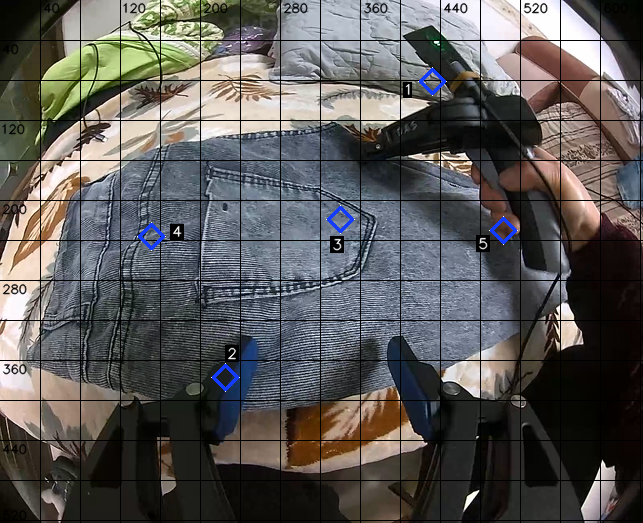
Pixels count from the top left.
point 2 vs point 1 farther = point 1
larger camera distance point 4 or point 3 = point 3
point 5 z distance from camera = 155 mm
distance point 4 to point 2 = 110 mm
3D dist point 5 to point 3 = 135 mm
